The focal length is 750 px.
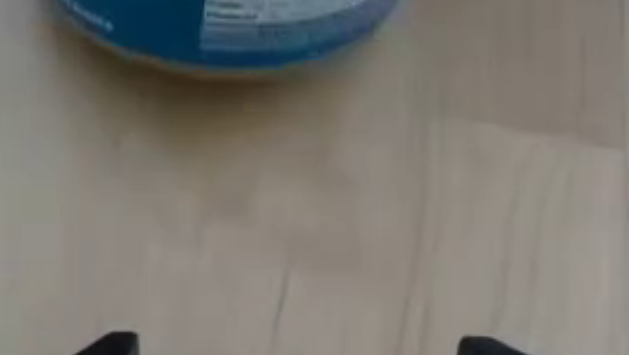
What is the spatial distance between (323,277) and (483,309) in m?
0.03

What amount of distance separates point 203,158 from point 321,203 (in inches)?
0.98

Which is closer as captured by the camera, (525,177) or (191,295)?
(191,295)

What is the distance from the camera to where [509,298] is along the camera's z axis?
148 mm

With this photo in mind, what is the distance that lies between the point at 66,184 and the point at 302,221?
46 millimetres

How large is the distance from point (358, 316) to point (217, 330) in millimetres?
27

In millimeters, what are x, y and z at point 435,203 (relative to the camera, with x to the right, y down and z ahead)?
(23, 5, 154)

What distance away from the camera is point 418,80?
165 mm

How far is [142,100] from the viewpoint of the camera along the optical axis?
0.15m

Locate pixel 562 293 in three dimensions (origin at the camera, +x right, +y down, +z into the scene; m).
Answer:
(0.047, 0.023, 0.151)

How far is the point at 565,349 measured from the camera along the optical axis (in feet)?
0.48

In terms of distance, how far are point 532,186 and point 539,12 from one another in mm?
44

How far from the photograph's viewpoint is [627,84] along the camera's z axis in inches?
6.89

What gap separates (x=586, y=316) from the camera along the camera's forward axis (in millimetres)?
150

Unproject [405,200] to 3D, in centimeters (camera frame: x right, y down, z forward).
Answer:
(1.7, 0.5, 15.3)

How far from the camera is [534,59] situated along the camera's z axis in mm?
173

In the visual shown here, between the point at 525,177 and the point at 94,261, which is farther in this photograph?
the point at 525,177

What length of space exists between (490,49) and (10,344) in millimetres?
117

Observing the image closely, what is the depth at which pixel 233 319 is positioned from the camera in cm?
13.5

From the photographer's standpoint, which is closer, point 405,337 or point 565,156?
point 405,337

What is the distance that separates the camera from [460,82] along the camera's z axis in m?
0.17
